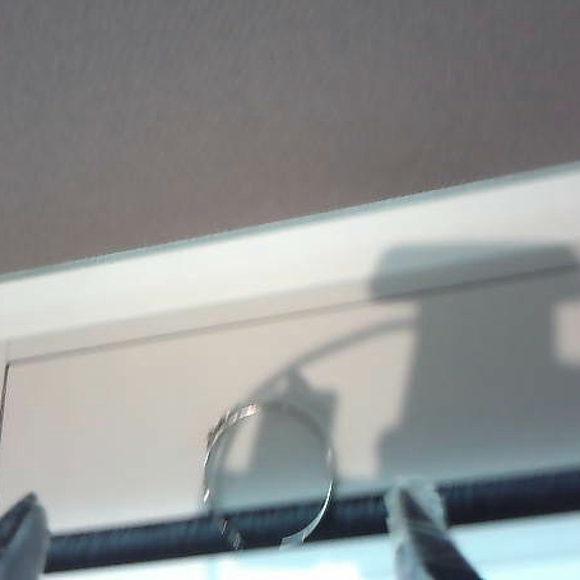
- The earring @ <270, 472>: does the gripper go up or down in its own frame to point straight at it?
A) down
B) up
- A) down
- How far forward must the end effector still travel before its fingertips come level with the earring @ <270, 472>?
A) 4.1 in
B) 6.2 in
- A) 4.1 in
